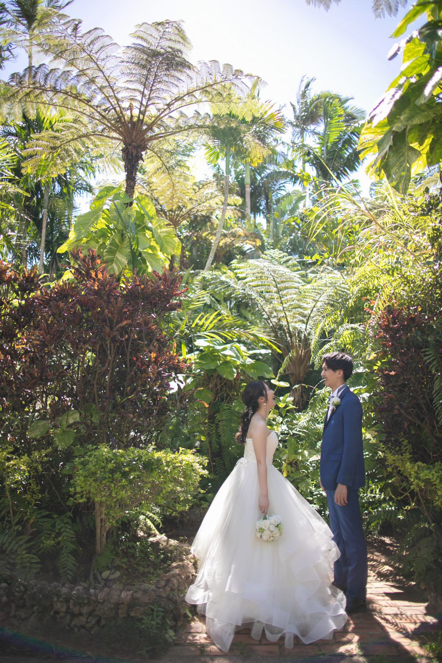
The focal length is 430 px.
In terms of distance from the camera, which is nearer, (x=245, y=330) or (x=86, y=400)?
(x=86, y=400)

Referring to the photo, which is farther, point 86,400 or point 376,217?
point 376,217

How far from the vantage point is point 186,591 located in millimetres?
3184

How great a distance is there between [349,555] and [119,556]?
5.81ft

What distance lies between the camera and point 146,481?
117 inches

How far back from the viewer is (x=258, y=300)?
738 centimetres

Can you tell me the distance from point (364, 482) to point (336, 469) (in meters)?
0.26

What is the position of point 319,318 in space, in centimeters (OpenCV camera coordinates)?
(153, -20, 677)

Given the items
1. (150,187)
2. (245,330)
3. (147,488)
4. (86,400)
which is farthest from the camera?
(150,187)

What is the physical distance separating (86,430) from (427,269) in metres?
3.29

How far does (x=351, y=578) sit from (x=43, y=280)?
12.2 feet

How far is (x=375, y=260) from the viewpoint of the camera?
194 inches

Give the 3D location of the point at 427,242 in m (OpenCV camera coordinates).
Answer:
(2.02, -0.87, 4.23)

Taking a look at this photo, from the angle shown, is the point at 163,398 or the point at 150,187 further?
the point at 150,187

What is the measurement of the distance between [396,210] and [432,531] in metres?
3.22

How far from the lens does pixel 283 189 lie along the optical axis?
79.5 feet

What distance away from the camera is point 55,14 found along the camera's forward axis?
19.7ft

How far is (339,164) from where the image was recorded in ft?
58.8

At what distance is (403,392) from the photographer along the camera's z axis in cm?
378

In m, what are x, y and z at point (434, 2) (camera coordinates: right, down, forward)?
(1.31, -2.01, 2.65)

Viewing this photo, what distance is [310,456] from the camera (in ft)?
16.0

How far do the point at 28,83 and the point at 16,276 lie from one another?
440 centimetres

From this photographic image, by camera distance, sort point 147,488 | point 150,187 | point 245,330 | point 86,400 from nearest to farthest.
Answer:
point 147,488, point 86,400, point 245,330, point 150,187
